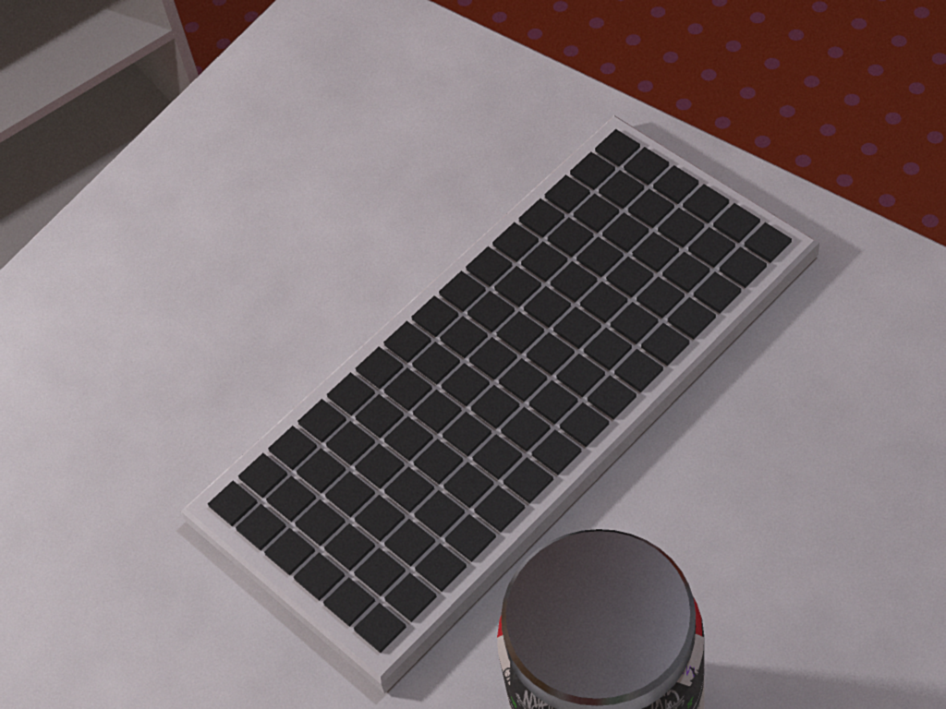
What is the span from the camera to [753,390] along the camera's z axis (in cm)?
86.5

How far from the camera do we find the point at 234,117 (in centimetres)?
99.4

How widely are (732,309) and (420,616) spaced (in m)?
0.210

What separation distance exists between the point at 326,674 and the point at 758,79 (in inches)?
53.51

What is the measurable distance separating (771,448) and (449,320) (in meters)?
0.163

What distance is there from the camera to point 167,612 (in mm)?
833

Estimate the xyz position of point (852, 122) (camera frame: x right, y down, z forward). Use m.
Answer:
(0.406, -0.249, 1.991)

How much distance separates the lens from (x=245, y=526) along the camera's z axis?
2.735 feet

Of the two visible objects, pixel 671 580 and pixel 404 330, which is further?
pixel 404 330

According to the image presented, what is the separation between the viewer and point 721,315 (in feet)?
2.867

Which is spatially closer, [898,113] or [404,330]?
[404,330]

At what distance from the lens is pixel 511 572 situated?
826mm

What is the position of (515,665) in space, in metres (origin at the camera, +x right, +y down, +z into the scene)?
(0.016, 0.112, 0.674)

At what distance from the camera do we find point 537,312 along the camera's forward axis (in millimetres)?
882

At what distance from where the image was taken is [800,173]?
196.1 centimetres

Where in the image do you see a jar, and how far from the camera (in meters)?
(600, 628), 0.676 meters

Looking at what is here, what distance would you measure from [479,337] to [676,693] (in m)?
0.249

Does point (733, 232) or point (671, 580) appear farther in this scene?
point (733, 232)
